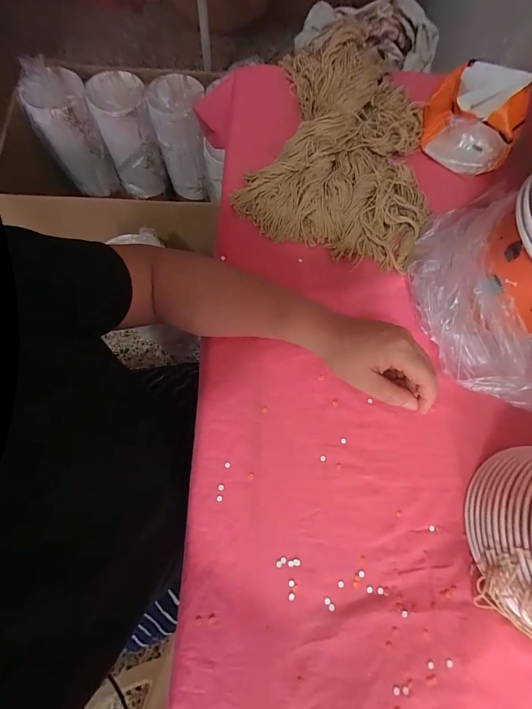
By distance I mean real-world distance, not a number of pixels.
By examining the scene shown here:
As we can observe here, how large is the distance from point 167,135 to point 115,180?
10.95 inches

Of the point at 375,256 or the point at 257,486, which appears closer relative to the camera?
the point at 257,486

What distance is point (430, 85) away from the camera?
1.589 feet

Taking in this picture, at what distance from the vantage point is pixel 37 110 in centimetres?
86.0

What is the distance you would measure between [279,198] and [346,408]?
27.3 cm

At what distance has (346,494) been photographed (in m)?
0.32

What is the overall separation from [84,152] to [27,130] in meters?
0.15

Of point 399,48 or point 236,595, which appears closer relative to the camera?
point 236,595

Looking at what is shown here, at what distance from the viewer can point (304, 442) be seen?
1.098 ft

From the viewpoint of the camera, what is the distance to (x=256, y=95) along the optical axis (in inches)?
19.44

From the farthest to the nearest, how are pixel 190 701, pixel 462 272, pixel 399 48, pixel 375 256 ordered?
pixel 399 48
pixel 375 256
pixel 462 272
pixel 190 701

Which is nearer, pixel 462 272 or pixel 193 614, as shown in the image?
pixel 193 614

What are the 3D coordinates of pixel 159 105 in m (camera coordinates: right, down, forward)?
(-0.301, -0.703, 0.884)

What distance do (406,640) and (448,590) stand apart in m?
0.06

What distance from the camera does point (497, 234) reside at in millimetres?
301

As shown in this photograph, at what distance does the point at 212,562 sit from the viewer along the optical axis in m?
0.30

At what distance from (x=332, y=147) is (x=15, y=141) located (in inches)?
42.11

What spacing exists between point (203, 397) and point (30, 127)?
109.3cm

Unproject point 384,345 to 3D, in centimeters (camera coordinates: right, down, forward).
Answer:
(10.2, -0.7, 27.0)

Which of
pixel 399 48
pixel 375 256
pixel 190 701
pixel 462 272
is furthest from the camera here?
pixel 399 48

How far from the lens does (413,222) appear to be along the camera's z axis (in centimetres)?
40.5

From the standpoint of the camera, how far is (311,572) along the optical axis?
0.30 metres

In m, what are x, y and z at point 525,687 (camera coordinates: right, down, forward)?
(0.230, 0.295, 0.277)
